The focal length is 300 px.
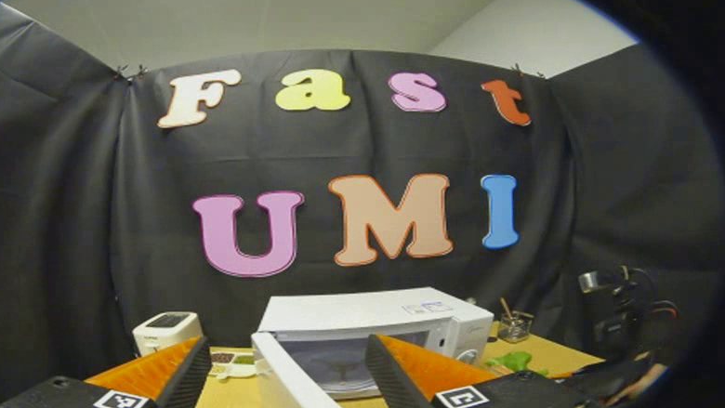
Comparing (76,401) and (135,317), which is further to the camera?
(135,317)

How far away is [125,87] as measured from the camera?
681mm

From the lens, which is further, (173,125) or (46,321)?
(173,125)

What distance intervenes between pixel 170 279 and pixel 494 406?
2.767 ft

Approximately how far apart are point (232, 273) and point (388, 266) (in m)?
0.431

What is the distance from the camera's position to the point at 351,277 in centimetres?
79.3

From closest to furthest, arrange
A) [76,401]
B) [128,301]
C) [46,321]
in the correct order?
[76,401]
[46,321]
[128,301]

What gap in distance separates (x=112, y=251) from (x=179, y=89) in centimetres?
59.5

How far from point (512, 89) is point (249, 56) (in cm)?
94.4

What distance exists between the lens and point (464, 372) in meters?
0.097

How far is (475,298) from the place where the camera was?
823 millimetres

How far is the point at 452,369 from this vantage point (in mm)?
99

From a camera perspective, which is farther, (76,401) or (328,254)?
(328,254)

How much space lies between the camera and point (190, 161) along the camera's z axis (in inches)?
27.62

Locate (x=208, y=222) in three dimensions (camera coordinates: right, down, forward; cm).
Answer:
(-40.4, 5.2, 70.5)

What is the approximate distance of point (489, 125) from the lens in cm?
93.5

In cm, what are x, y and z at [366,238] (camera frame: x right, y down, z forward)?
(1.3, 10.4, 79.7)

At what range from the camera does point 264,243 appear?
2.436ft

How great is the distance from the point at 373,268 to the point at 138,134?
815 millimetres

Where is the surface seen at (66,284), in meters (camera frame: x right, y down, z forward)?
(-0.724, 0.220, 0.432)

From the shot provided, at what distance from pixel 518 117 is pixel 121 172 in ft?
4.358

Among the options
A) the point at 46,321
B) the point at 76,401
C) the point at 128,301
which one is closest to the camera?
the point at 76,401

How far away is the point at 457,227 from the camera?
0.858 metres
